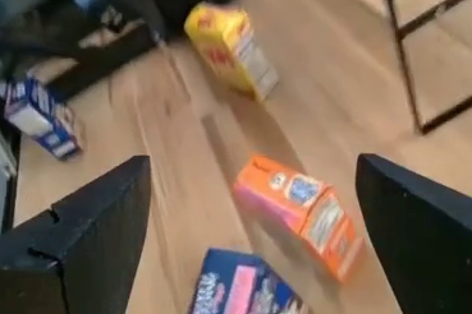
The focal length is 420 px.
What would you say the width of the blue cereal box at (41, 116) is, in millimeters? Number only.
69
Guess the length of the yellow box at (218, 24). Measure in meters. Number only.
0.141
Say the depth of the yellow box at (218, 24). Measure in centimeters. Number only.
47.3
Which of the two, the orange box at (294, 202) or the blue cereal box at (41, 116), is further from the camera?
blue cereal box
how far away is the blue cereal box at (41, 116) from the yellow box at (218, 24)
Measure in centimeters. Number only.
29.4
